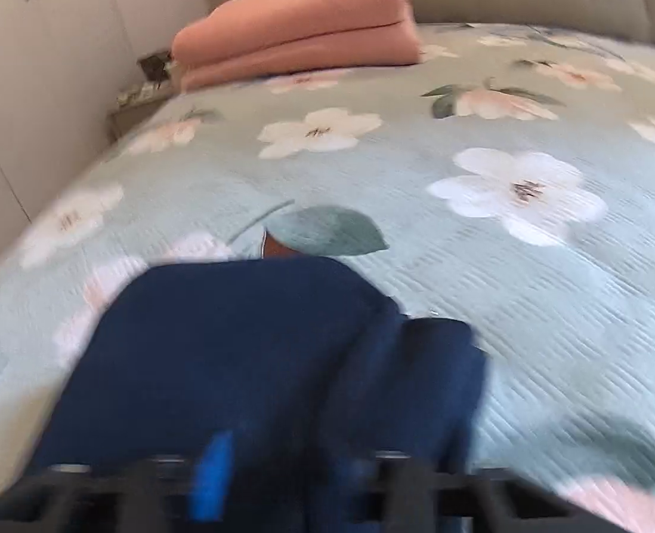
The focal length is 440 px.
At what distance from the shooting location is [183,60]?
3.373 ft

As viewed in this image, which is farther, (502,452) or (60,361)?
(60,361)

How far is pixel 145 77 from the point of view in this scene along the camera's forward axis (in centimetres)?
173.6

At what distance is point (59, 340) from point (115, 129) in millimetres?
1518

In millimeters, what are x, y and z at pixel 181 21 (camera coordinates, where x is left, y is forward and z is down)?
(586, 1628, -1083)

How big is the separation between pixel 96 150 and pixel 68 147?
0.150m

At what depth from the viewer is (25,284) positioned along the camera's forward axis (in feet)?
1.552

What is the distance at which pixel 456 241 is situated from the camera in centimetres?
40.3

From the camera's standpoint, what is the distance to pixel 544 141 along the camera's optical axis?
0.553 metres

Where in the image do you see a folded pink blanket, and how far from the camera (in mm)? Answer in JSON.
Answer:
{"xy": [301, 32], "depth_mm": 946}

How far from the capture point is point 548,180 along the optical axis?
1.534 feet

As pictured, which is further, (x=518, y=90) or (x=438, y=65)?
(x=438, y=65)

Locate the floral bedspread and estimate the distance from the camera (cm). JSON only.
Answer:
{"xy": [479, 246], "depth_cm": 39.1}

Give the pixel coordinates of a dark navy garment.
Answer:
(246, 354)

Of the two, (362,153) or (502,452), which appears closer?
(502,452)

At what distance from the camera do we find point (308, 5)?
0.912m

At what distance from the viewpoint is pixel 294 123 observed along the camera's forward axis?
0.711 meters

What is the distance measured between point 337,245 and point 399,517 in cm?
36.4

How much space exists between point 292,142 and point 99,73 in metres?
1.398

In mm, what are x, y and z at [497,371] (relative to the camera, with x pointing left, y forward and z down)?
(-119, 284, 68)
